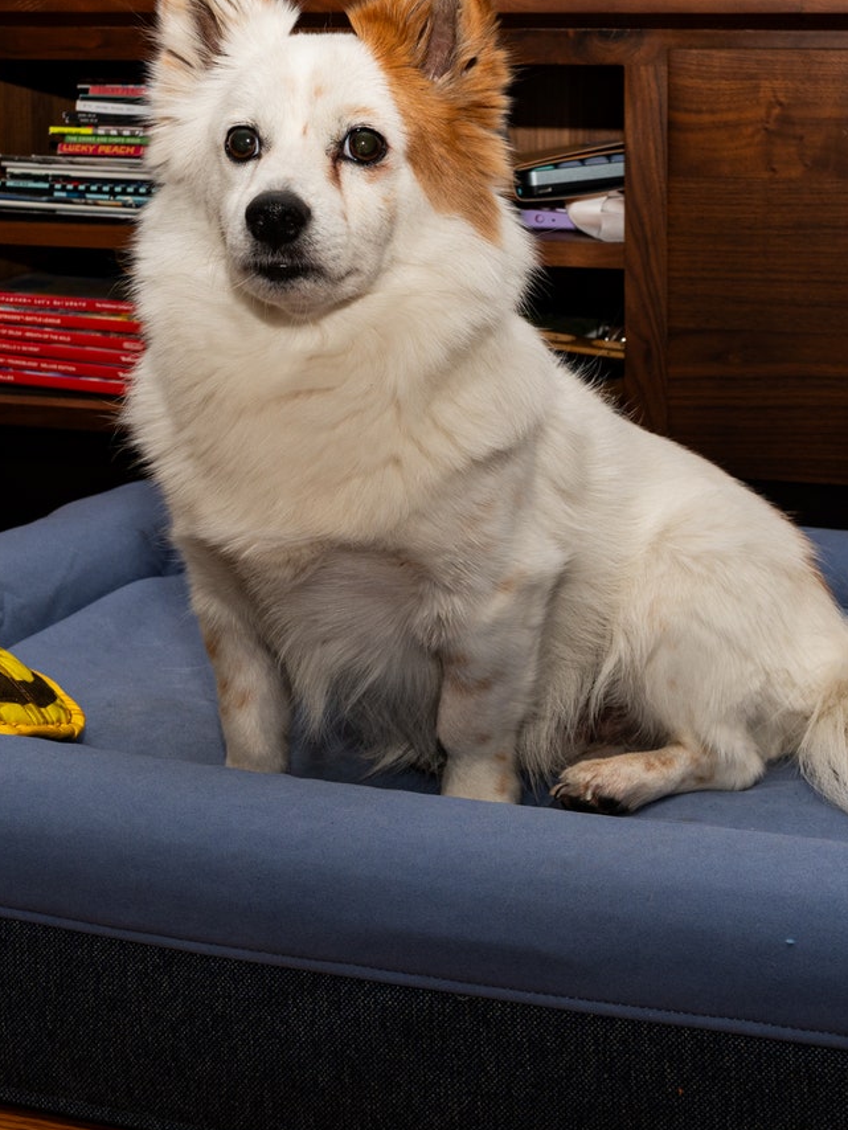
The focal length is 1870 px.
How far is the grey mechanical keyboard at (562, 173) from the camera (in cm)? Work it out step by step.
Endpoints: (514, 181), (624, 162)
Physical span: about 13.7 cm
Span in pixels = sqrt((624 - 514)^2 + (181 - 162)^2) = 112 px
Depth = focal length * physical span / span in pixels = 1870 * 13.7 / 112 = 228.7 cm
